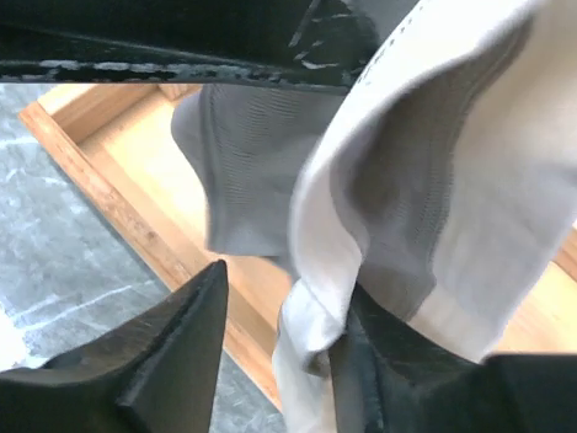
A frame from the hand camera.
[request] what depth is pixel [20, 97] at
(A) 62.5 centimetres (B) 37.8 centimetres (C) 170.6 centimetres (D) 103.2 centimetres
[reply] B
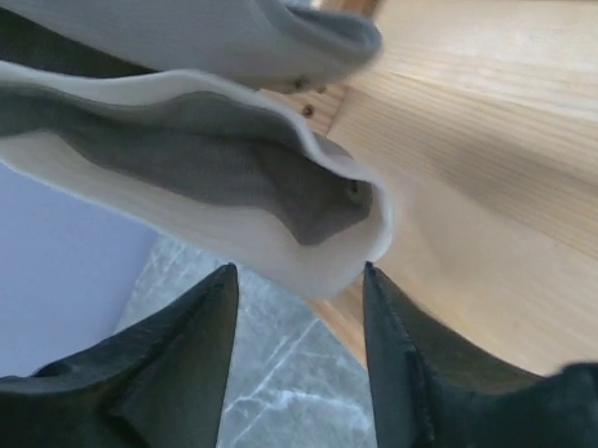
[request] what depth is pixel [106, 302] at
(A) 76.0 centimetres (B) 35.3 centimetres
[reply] A
